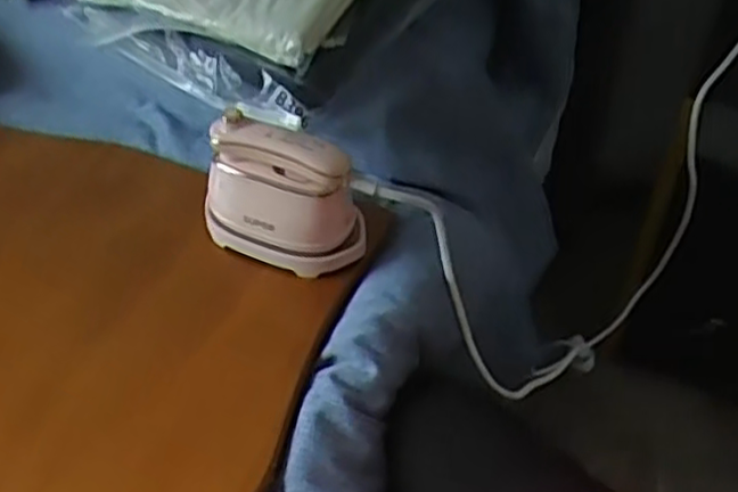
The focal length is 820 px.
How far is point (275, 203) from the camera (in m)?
0.69
